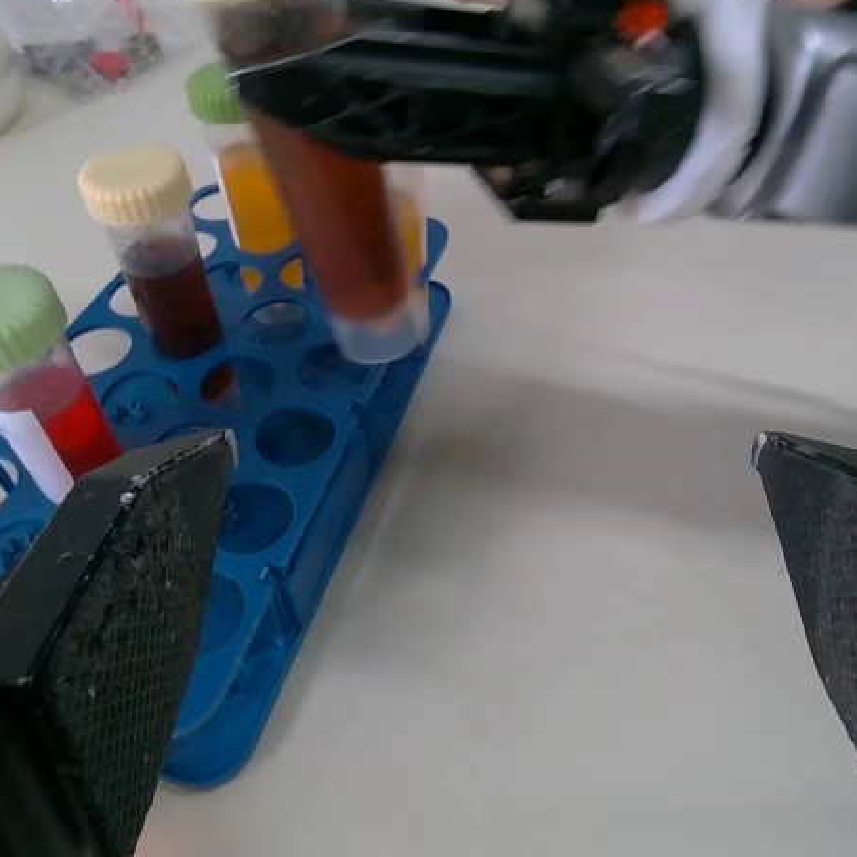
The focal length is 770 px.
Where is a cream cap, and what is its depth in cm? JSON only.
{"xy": [132, 188], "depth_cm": 24.0}
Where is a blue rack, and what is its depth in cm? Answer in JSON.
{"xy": [315, 418], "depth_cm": 27.3}
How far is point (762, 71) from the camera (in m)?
0.19
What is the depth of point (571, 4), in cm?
18.1
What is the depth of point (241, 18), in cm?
16.7
